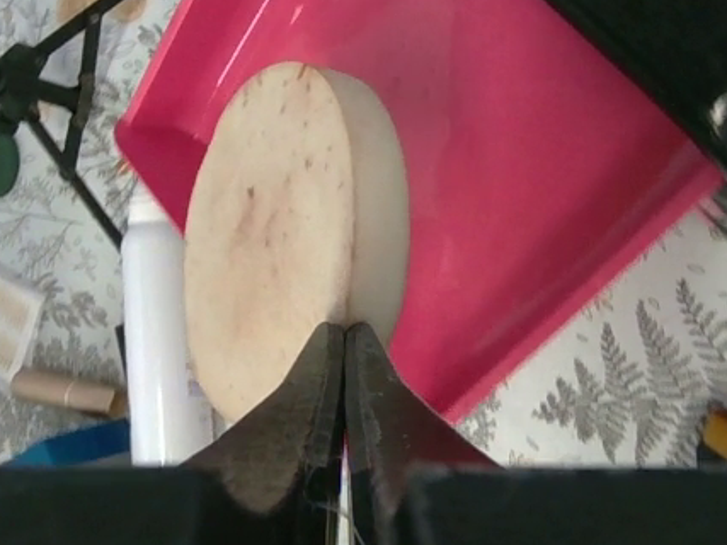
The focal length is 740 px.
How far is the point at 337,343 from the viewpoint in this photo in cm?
13.0

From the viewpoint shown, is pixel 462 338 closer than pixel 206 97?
Yes

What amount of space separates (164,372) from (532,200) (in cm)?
23.3

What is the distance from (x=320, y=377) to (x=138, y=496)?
78 millimetres

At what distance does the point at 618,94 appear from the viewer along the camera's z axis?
0.20 meters

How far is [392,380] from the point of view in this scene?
108 millimetres

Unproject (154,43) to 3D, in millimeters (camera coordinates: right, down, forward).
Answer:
(-127, -139, 438)

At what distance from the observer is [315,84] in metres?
0.16

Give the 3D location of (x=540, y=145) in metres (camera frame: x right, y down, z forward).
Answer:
(0.053, -0.038, 0.223)

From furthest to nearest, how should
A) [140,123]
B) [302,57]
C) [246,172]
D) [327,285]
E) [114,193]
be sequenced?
[114,193]
[140,123]
[302,57]
[246,172]
[327,285]

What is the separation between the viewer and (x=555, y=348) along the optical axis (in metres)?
0.34

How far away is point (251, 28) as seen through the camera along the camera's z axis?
272 mm

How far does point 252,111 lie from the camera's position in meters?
0.18

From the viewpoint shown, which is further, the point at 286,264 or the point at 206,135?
the point at 206,135

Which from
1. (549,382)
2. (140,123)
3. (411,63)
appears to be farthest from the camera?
(549,382)

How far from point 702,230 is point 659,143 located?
138mm

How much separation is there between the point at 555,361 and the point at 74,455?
0.26m

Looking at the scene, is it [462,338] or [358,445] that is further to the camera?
[462,338]

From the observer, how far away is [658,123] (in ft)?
0.65

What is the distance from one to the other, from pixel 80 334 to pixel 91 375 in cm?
2.6

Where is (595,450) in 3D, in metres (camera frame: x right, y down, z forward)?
(0.105, 0.080, 0.337)

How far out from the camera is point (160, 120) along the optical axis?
289 mm

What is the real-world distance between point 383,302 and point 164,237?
0.859ft
